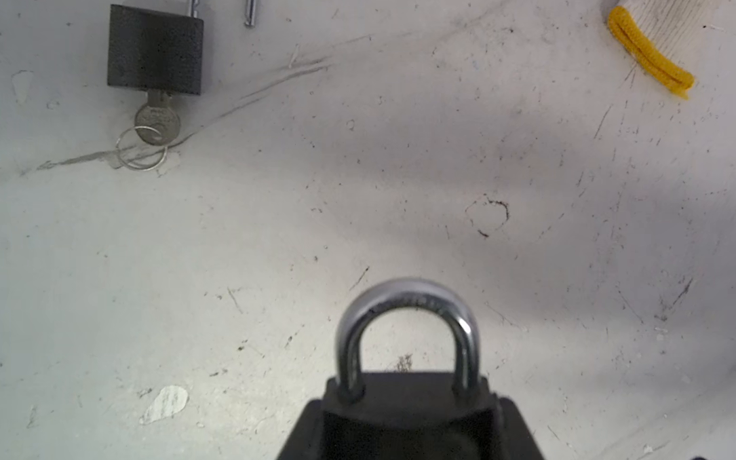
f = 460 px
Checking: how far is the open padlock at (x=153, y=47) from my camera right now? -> 0.175 meters
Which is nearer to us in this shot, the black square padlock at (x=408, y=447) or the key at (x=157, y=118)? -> the black square padlock
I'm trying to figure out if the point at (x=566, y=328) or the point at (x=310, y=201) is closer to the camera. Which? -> the point at (x=310, y=201)
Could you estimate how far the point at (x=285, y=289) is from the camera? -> 0.214 meters
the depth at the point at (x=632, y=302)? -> 0.264 meters
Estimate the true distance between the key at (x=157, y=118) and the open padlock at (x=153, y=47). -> 0.026 meters
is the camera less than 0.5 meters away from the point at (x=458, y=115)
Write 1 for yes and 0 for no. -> 1
